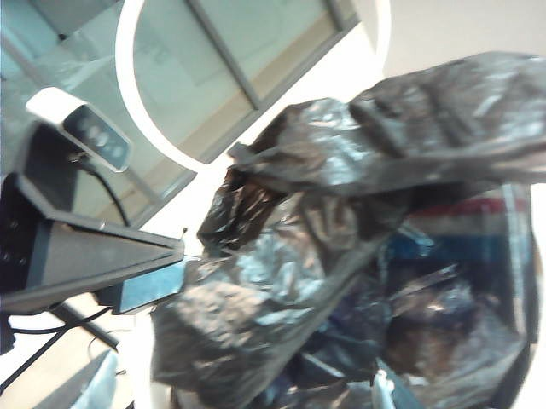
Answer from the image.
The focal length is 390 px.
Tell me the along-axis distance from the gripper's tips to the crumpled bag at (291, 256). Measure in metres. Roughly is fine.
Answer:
0.04
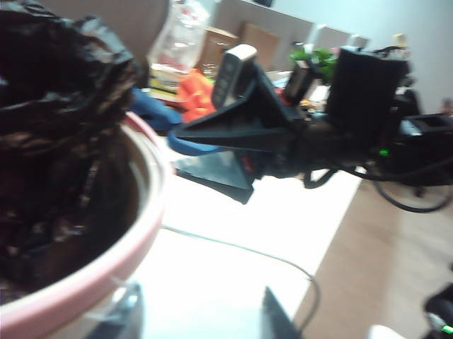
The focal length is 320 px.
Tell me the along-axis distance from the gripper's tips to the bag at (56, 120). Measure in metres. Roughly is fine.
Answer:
0.07
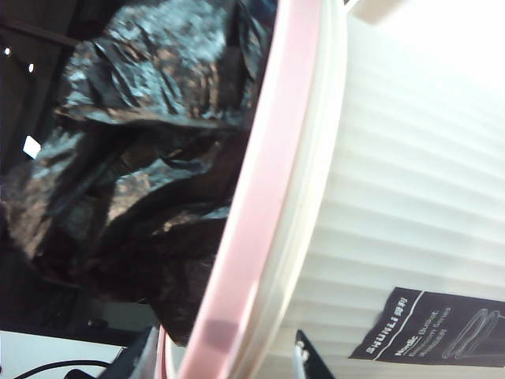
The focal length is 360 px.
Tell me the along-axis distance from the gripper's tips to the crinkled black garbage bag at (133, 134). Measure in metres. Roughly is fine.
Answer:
0.06
